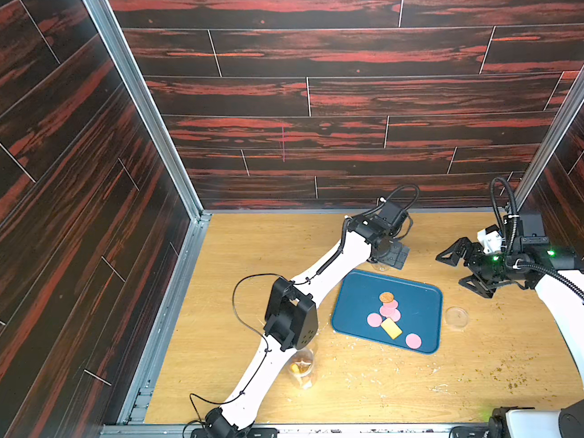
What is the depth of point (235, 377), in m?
0.855
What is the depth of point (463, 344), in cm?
91.4
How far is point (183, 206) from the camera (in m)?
1.200
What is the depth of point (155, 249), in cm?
99.7
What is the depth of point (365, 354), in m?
0.892
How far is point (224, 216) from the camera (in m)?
1.215
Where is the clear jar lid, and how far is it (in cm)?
(457, 318), 95.6 cm
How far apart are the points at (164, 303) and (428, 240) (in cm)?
88.5
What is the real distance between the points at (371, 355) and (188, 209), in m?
0.836
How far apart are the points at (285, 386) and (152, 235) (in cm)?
58.4
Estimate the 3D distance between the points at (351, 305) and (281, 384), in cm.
28.6
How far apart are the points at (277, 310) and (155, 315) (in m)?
0.591
